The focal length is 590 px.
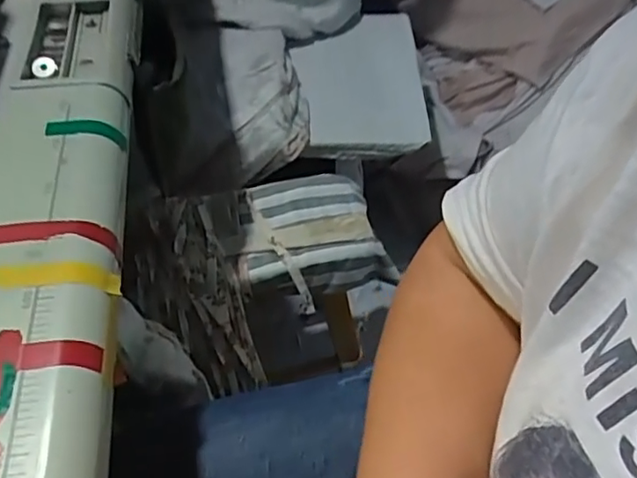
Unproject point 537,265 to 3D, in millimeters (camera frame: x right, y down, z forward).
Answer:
(99, 12, 270)

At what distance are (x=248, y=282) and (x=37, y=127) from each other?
0.38 metres

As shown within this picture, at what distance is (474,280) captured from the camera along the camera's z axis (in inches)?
13.31

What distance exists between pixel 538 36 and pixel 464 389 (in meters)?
1.23

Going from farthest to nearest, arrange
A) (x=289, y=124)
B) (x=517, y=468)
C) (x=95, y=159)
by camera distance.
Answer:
(x=289, y=124) > (x=95, y=159) > (x=517, y=468)

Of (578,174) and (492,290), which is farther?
(492,290)

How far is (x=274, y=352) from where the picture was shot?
50.94 inches

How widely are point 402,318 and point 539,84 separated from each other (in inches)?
45.86

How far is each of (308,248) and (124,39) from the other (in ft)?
1.20

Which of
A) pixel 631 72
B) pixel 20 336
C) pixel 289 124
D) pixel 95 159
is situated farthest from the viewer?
pixel 289 124

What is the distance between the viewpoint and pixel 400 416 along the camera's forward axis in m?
0.31

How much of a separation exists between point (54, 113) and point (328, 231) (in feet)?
1.41

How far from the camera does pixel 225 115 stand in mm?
1018

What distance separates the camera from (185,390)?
1.910ft

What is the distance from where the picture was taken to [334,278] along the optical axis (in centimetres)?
83.4

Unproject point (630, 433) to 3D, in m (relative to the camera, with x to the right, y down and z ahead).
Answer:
(0.109, 0.068, 0.208)

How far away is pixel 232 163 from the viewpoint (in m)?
1.01

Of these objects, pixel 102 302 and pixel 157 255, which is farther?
pixel 157 255

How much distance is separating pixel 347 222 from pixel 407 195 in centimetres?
66.3

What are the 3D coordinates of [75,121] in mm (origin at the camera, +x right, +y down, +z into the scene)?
(-195, -94, 476)

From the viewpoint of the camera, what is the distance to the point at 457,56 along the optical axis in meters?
1.50

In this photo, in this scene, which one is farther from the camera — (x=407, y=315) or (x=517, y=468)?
(x=407, y=315)

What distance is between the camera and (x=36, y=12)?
1.925 ft
